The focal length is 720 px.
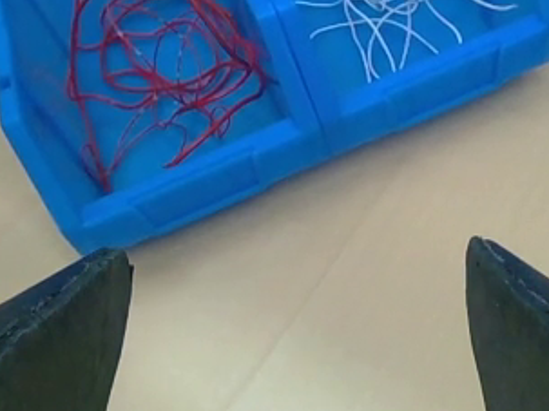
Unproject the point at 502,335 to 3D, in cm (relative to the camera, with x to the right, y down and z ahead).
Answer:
(3.9, 2.2, 12.0)

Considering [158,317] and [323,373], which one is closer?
[323,373]

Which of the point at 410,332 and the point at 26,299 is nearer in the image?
the point at 26,299

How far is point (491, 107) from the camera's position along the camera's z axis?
43.7cm

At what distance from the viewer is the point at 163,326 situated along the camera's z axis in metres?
0.409

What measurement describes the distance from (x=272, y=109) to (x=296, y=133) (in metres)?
0.083

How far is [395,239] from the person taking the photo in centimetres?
40.3

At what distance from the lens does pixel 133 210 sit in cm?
39.3

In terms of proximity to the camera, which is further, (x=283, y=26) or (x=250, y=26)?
(x=250, y=26)

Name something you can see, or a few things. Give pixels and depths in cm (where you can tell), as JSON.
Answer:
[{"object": "red cables", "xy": [160, 51]}, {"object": "blue two-compartment bin", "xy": [435, 91], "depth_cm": 40.3}]

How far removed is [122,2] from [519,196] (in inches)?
12.88

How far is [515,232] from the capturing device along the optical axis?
1.275 feet

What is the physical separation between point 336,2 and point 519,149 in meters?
0.180

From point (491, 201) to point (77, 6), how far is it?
0.320 metres

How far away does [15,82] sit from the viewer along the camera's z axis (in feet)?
1.249

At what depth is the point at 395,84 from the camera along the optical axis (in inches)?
15.51

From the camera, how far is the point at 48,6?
514 mm

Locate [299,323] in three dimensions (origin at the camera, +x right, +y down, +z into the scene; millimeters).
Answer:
(14, 63, 391)
